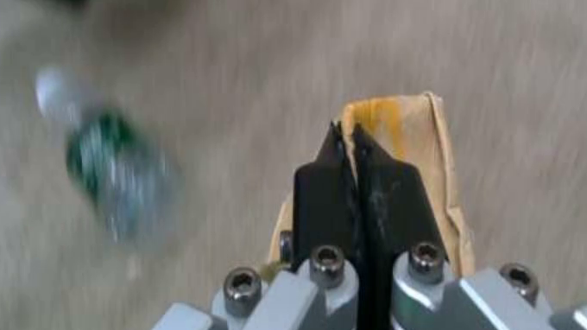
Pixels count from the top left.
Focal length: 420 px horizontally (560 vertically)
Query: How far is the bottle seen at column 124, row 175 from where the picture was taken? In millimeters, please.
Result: 300
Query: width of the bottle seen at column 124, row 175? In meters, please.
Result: 0.056
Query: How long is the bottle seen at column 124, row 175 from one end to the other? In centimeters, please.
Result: 16.2
